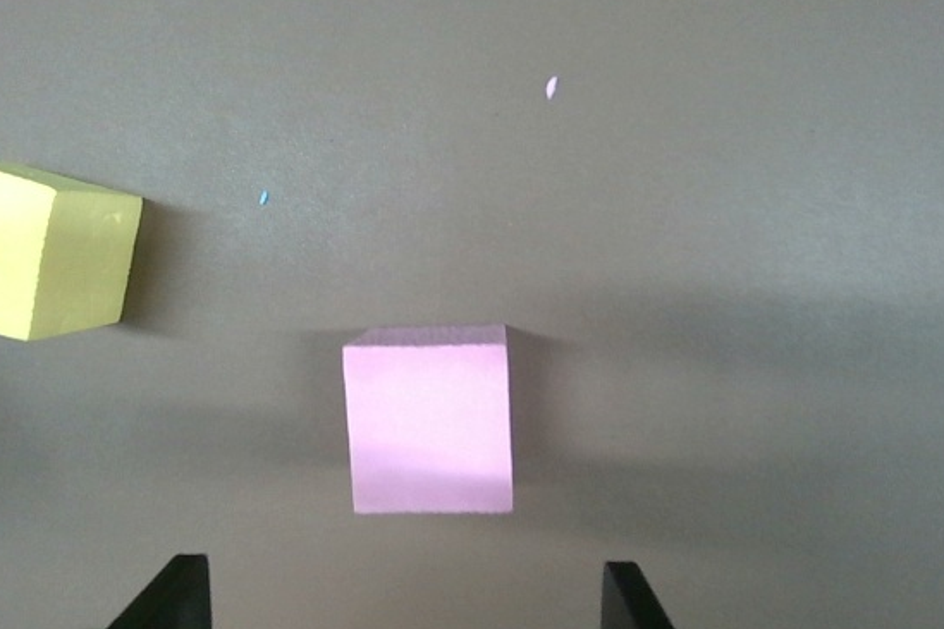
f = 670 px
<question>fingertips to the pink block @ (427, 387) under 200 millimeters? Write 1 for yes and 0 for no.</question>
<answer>1</answer>
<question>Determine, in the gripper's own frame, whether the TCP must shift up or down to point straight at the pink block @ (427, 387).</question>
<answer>up</answer>
